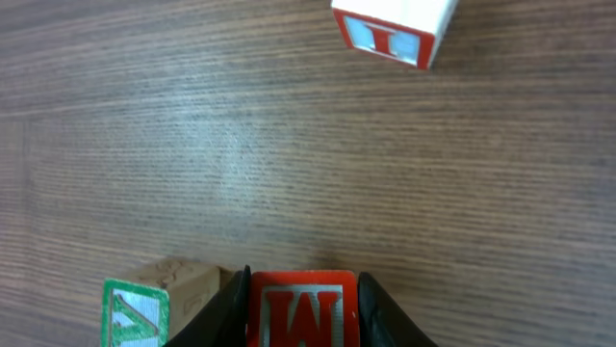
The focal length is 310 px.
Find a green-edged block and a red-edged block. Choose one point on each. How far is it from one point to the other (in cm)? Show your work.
Green-edged block: at (136, 303), depth ~ 10.6 cm
Red-edged block: at (302, 300), depth ~ 8.4 cm
Gap in the image plane ~ 5.8 cm
Depth gap = 10.6 - 8.4 = 2.2 cm
Straight-line distance = sqrt(gap in the image plane**2 + depth gap**2) = sqrt(5.8**2 + 2.2**2) = 6.2 cm
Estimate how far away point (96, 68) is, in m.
0.151
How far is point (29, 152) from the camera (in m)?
0.165
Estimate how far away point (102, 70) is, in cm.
14.9
